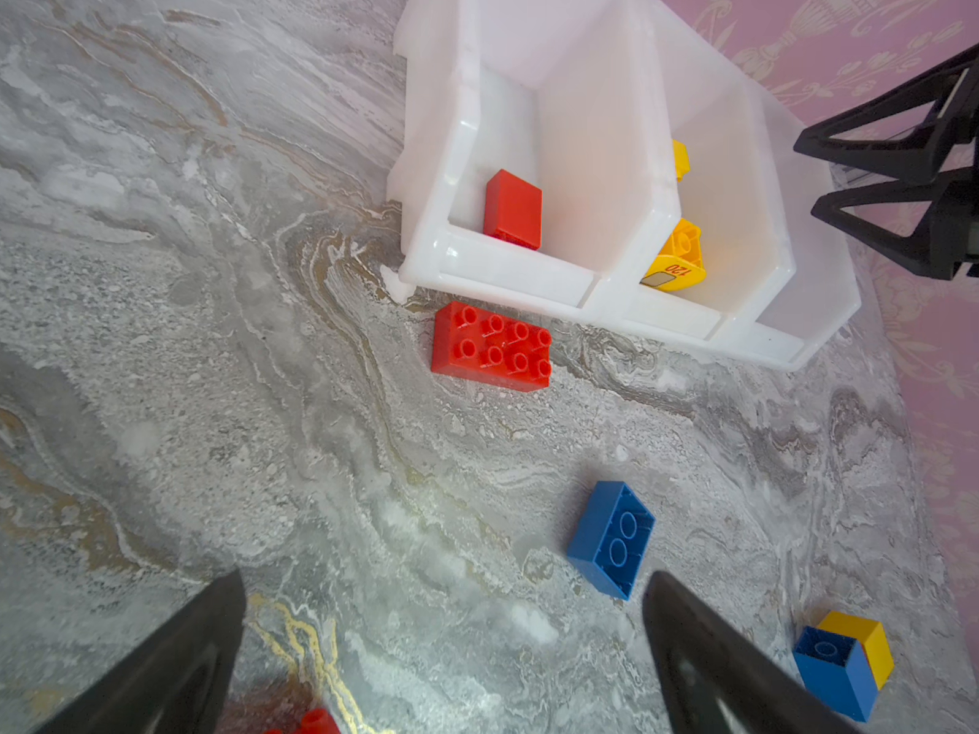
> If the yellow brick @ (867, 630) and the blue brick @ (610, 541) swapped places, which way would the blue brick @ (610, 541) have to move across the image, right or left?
Right.
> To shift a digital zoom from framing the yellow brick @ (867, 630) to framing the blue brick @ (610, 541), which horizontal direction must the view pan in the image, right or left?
Left.
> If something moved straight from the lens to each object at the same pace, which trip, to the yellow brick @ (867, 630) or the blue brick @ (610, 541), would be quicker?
The blue brick.
